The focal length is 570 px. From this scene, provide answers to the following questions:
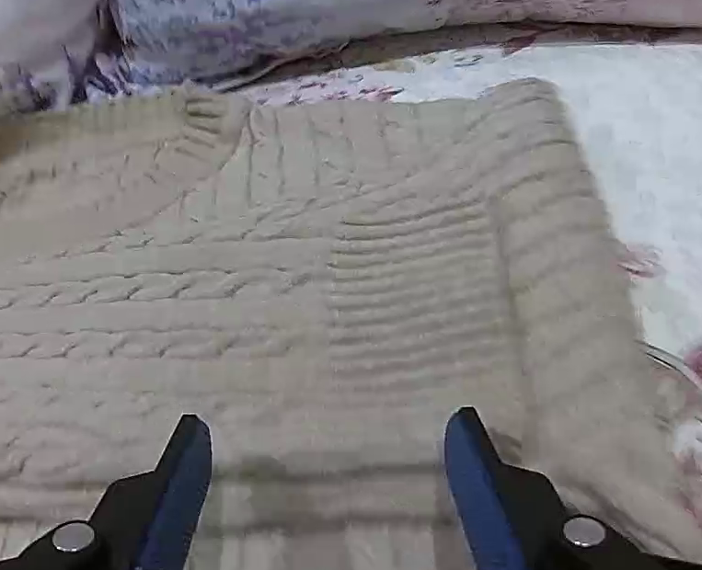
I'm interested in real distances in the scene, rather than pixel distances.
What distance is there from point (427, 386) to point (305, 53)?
201mm

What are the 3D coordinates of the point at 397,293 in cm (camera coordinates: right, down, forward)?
(1.4, 0.3, 16.9)

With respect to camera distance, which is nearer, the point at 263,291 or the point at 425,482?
the point at 425,482

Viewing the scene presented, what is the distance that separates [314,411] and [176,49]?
208mm

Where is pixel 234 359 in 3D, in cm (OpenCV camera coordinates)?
(-3.4, 2.2, 16.5)

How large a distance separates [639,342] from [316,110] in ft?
0.554

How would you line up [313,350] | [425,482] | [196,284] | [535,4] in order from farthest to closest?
[535,4] → [196,284] → [313,350] → [425,482]

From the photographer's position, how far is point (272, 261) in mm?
189

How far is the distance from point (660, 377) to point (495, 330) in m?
0.055

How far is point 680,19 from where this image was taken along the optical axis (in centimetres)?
24.5

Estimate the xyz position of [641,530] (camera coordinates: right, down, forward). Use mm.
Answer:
(66, 55, 107)

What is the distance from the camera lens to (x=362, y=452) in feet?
0.473

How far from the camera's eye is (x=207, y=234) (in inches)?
8.05

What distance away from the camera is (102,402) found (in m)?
0.157

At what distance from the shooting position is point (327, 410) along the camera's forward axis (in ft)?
0.501

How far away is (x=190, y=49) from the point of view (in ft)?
0.868

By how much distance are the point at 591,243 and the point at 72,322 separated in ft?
0.564

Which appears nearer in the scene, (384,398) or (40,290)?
(384,398)

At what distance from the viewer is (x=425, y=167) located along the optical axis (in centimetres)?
20.1

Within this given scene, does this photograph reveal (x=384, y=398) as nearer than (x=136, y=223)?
Yes

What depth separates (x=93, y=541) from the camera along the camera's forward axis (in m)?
0.072

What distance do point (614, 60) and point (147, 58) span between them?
244mm

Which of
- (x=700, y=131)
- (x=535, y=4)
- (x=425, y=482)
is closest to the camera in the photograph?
(x=425, y=482)
